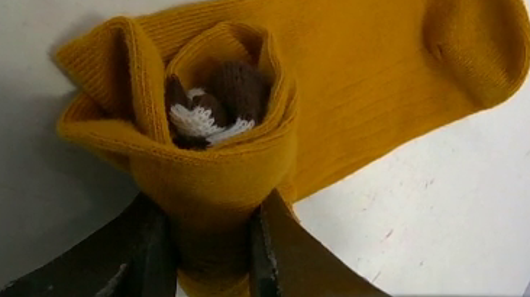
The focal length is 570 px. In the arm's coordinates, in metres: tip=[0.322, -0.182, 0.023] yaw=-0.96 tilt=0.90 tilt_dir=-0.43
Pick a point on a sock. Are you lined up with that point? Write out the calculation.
Sock: pixel (387, 71)
Spot straight below the gripper: (182, 166)
Offset right in the picture ~ 0.080 m
Offset up in the picture ~ 0.008 m
Picture right, in the arm's axes = (cos(yaw), sin(yaw)) = (cos(-0.96), sin(-0.96)) = (0.574, -0.819)
Picture up, in the arm's axes = (-sin(yaw), cos(yaw)) = (0.819, 0.574)
Move = offset right * picture right + offset up * picture up = 0.080 * (0.574, -0.819) + 0.008 * (0.819, 0.574) = (0.052, -0.061) m
Goal = tip + move = (0.322, -0.182) + (0.052, -0.061) = (0.374, -0.243) m
Distance to move = sqrt(0.052**2 + (-0.061)**2) = 0.080 m
Lined up (within 0.02 m)? 0.080 >= 0.02, so no
